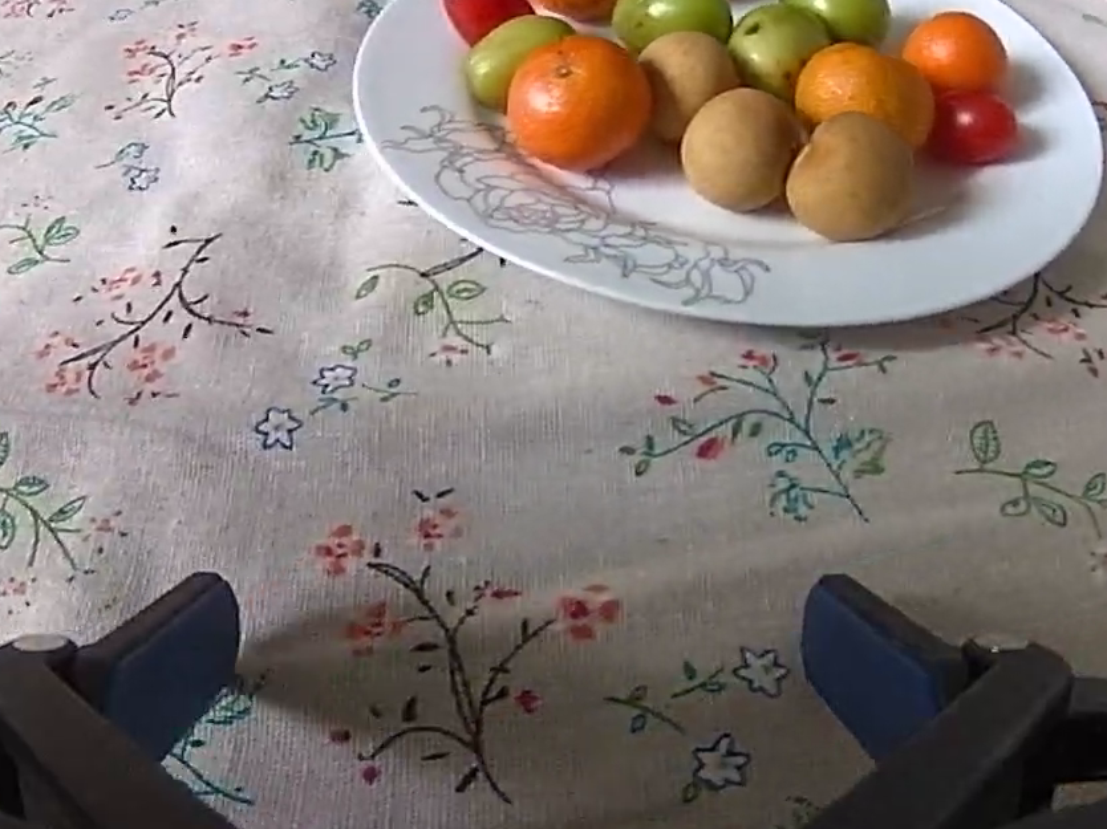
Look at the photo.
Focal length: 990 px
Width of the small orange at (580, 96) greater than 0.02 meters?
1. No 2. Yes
2
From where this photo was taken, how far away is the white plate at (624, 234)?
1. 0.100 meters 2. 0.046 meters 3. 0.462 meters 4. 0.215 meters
4
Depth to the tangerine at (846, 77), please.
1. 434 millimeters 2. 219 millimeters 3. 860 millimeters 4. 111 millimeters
2
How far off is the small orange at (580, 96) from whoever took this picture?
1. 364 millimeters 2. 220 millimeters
2
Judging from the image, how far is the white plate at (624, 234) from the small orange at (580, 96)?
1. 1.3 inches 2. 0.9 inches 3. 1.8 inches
1
